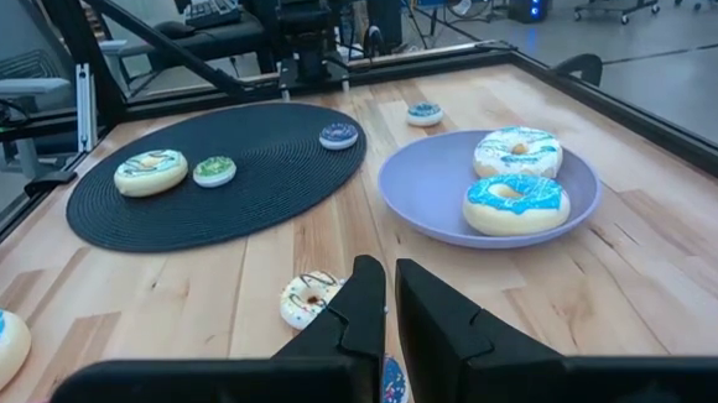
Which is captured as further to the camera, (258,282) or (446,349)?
(258,282)

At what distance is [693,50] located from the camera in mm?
2896

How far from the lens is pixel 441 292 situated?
83 mm

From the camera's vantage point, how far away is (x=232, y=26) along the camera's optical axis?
3.330ft

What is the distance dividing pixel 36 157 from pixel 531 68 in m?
1.571

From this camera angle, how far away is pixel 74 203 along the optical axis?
0.465 m

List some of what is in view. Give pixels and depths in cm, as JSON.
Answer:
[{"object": "lavender plate", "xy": [449, 214], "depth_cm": 36.8}]

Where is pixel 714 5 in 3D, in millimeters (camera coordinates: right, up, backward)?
(3245, 1789, -3753)

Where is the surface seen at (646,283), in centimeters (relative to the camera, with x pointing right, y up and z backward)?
(20.2, -5.8, -28.5)

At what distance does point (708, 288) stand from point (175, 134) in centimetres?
65.0

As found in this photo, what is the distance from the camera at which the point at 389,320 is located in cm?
27.9

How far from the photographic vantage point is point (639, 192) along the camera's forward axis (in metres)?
0.375

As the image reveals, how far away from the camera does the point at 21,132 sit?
0.664 m

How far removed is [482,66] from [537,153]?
0.438 m

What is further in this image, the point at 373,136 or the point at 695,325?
the point at 373,136

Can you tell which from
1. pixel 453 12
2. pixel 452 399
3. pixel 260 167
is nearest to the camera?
pixel 452 399

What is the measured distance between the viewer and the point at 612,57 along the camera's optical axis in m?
2.926

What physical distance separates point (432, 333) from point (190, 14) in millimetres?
1225
